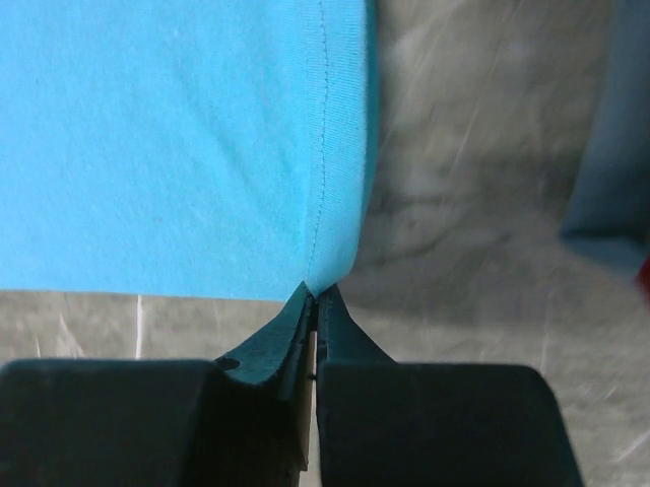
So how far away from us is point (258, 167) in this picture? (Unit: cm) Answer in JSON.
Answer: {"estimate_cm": 13.0}
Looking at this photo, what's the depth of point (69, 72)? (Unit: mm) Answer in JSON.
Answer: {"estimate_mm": 125}
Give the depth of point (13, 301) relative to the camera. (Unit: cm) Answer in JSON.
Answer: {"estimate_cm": 18.1}
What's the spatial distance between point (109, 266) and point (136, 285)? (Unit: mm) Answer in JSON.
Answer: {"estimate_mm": 13}
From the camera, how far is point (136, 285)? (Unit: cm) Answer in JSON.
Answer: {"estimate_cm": 16.4}
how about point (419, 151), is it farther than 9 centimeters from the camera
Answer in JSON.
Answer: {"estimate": true}
